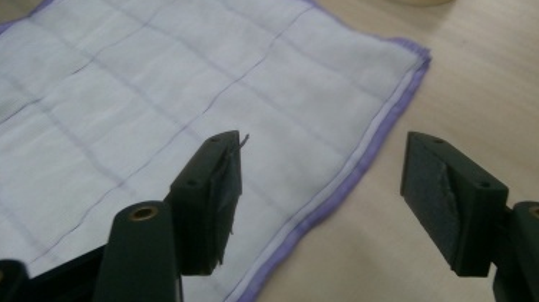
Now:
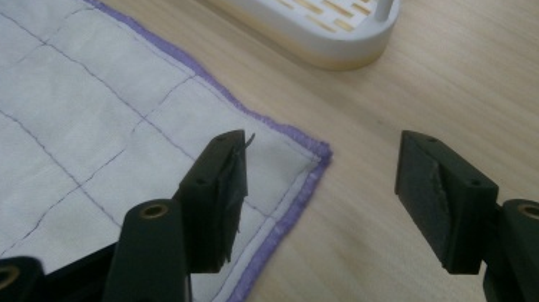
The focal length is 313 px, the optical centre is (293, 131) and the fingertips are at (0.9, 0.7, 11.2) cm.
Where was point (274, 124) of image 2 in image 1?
[382, 39]
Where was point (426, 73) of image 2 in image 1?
[500, 7]
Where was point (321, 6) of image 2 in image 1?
out of view
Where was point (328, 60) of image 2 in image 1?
out of view
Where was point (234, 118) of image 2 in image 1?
[348, 35]
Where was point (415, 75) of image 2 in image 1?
[490, 8]
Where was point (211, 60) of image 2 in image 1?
[320, 0]
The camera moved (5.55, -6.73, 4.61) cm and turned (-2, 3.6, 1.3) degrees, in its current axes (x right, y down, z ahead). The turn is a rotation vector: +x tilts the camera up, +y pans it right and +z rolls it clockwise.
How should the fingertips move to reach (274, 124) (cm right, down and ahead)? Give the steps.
Match in image 1: (382, 39)
Lens distortion: small
With the camera's turn undone = (382, 39) rotated by (2, -3.6, -1.3) degrees = (360, 27)
Parallax in y = 27 - 124 = -97 px
Pixels from centre = 27 - 131 = -104 px
Depth = (focal length * move down - pixels from centre * move ahead) / parallax = (313 * (-6.73) - (-104) * 4.61) / (-97) = (-2106.49 - (-479.44)) / (-97) = -1627.05 / (-97) = 16.8 cm
Right of the camera = (x - centre x) * depth / focal length = (274 - 293) * 16.8 / 313 = -1.0 cm
Down from the camera = (y - centre y) * depth / focal length = (124 - 131) * 16.8 / 313 = -0.4 cm
From the fingertips = (right, down, depth) - fingertips = (-1.0, -0.4, 16.8) - (0.9, 0.7, 11.2) = (-1.9, -1.1, 5.6) cm
Is that point where the fingertips would close? no
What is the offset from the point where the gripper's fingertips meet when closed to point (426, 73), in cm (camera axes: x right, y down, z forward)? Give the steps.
Match in image 1: (500, 7)
Lens distortion: small
With the camera's turn undone = (500, 7) rotated by (2, -3.6, -1.3) degrees = (473, -5)
Parallax in y = -5 - 73 = -78 px
Pixels from centre = -5 - 131 = -136 px
Depth = (focal length * move down - pixels from centre * move ahead) / parallax = (313 * (-6.73) - (-136) * 4.61) / (-78) = (-2106.49 - (-626.96)) / (-78) = -1479.53 / (-78) = 19.0 cm
Right of the camera = (x - centre x) * depth / focal length = (426 - 293) * 19.0 / 313 = 8.1 cm
Down from the camera = (y - centre y) * depth / focal length = (73 - 131) * 19.0 / 313 = -3.5 cm
From the fingertips = (right, down, depth) - fingertips = (8.1, -3.5, 19.0) - (0.9, 0.7, 11.2) = (7.2, -4.2, 7.8) cm
Is that point where the fingertips would close? no
